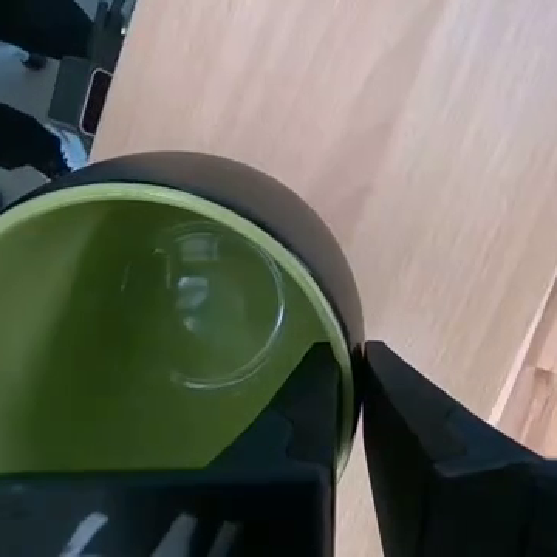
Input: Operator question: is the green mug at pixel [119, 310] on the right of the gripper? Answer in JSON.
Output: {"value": false}
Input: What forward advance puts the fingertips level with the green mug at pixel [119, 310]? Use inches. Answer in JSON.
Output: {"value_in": 1.7}
